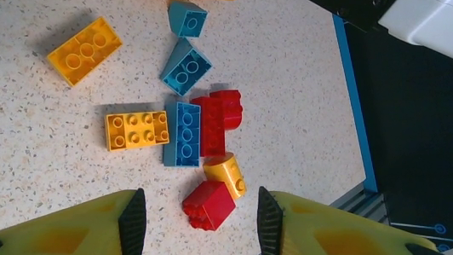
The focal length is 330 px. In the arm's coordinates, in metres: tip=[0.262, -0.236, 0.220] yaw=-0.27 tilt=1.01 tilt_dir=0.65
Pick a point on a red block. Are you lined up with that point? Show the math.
Red block: at (209, 205)
Spot straight below the gripper: (6, 188)
Offset right in the image ≈ 0.175 m
Offset up in the image ≈ -0.018 m
Image right, in the arm's axes = (cos(yaw), sin(yaw)) = (cos(-0.27), sin(-0.27)) = (0.964, -0.267)
Image up, in the arm's axes = (-sin(yaw), cos(yaw)) = (0.267, 0.964)
Move = offset right × image right + offset up × image up = 0.175 × (0.964, -0.267) + (-0.018) × (0.267, 0.964) = (0.164, -0.064) m
Target = tip + move = (0.262, -0.236) + (0.164, -0.064) = (0.426, -0.300) m
Length of the move = √(0.164² + (-0.064)²) = 0.176 m
Lined up (within 0.02 m)? 0.176 ≥ 0.02, so no
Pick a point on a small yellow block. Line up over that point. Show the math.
Small yellow block: at (130, 130)
Spot straight below the gripper: (6, 188)
Offset right in the image ≈ 0.089 m
Offset up in the image ≈ 0.049 m
Image right, in the arm's axes = (cos(yaw), sin(yaw)) = (cos(-0.27), sin(-0.27)) = (0.964, -0.267)
Image up, in the arm's axes = (-sin(yaw), cos(yaw)) = (0.267, 0.964)
Move = offset right × image right + offset up × image up = 0.089 × (0.964, -0.267) + 0.049 × (0.267, 0.964) = (0.099, 0.023) m
Target = tip + move = (0.262, -0.236) + (0.099, 0.023) = (0.361, -0.213) m
Length of the move = √(0.099² + 0.023²) = 0.102 m
Lined up before the move (within 0.02 m)? 0.102 ≥ 0.02, so no
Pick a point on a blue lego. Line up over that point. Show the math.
Blue lego: at (181, 152)
Spot straight below the gripper: (6, 188)
Offset right in the image ≈ 0.145 m
Offset up in the image ≈ 0.033 m
Image right, in the arm's axes = (cos(yaw), sin(yaw)) = (cos(-0.27), sin(-0.27)) = (0.964, -0.267)
Image up, in the arm's axes = (-sin(yaw), cos(yaw)) = (0.267, 0.964)
Move = offset right × image right + offset up × image up = 0.145 × (0.964, -0.267) + 0.033 × (0.267, 0.964) = (0.149, -0.007) m
Target = tip + move = (0.262, -0.236) + (0.149, -0.007) = (0.411, -0.243) m
Length of the move = √(0.149² + (-0.007)²) = 0.149 m
Lined up before the move (within 0.02 m)? 0.149 ≥ 0.02, so no
